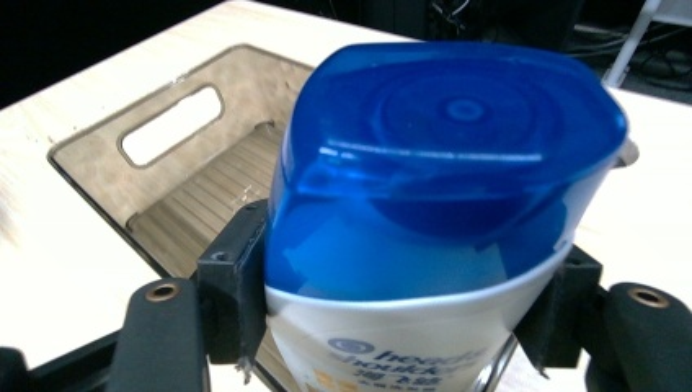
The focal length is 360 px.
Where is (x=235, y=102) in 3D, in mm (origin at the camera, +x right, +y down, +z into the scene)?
(-93, -79, 300)

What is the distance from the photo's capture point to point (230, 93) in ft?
0.959

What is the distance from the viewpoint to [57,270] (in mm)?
249

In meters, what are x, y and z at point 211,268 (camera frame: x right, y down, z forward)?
(-0.026, 0.014, 0.068)

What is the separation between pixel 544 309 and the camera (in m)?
0.072

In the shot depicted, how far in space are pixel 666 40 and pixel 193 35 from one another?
1.762 meters

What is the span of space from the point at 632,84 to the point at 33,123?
1757 mm

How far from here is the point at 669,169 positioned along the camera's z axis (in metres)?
0.250

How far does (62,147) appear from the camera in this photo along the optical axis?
21.2 cm

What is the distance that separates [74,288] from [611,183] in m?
0.376

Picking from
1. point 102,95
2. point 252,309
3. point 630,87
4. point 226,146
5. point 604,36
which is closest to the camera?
point 252,309

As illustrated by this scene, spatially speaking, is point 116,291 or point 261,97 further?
point 261,97

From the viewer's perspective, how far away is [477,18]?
1380mm

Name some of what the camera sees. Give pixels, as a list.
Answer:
- blue cap [444, 155]

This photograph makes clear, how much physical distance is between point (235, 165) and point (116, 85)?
0.231 m

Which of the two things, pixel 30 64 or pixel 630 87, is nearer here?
pixel 30 64

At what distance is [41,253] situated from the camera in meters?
0.260

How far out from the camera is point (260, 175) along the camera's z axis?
0.287m
